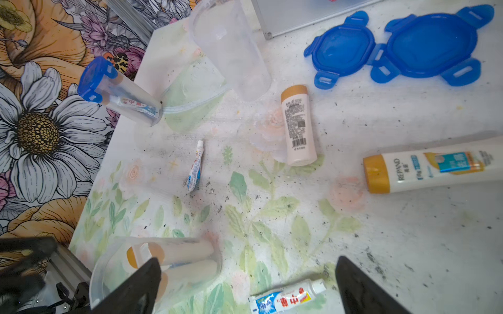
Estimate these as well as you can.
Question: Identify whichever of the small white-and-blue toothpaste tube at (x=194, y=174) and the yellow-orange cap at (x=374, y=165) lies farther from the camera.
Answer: The small white-and-blue toothpaste tube.

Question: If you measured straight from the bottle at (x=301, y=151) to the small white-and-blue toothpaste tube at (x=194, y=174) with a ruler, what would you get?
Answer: 19.8 centimeters.

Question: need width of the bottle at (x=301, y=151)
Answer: 3.7 centimeters.

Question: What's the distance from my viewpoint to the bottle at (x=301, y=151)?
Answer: 24.1 centimeters.

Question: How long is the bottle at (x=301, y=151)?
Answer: 12.1 centimeters.

